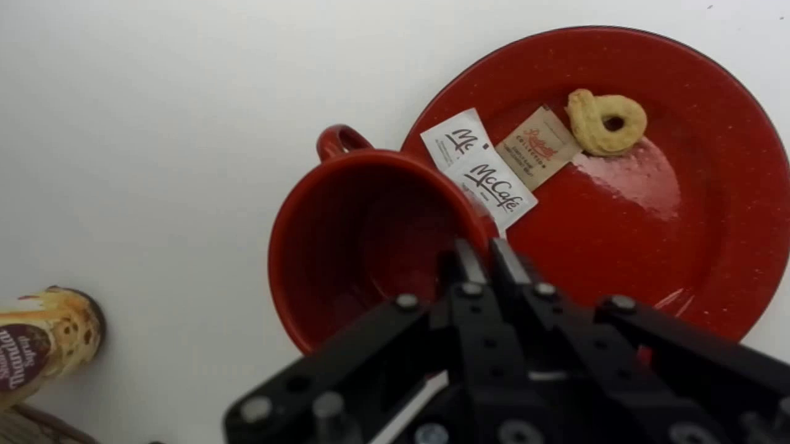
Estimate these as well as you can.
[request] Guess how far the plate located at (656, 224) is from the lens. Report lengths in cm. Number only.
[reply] 31.8
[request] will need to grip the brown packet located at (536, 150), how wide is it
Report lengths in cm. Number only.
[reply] 4.6
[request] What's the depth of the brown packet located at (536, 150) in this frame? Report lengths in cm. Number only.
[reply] 32.1
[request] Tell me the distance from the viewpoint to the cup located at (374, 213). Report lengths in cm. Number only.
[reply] 24.5
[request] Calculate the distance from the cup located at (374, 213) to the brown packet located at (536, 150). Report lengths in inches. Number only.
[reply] 5.6
